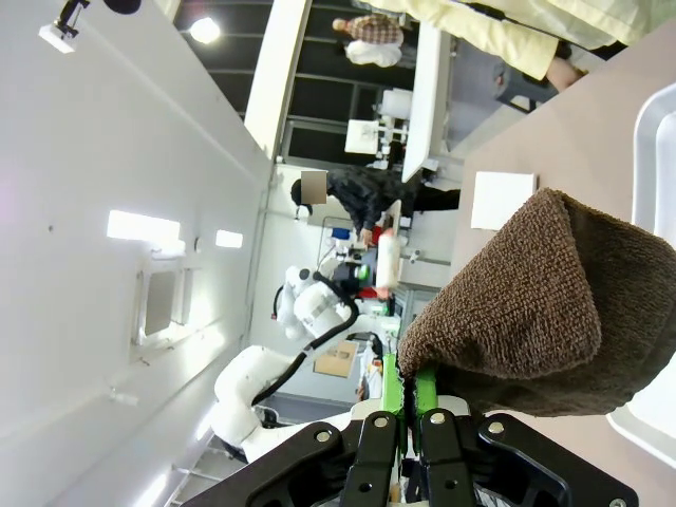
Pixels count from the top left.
Estimate depth: the point at (451, 297). Give it in m. Just the number.
Answer: 0.12
The point at (256, 227): more than 3 m from the lens or not? (Y/N)
Answer: Y
What's the distance to the point at (262, 477) from the camera position, in m? Just the number.
Answer: 0.08
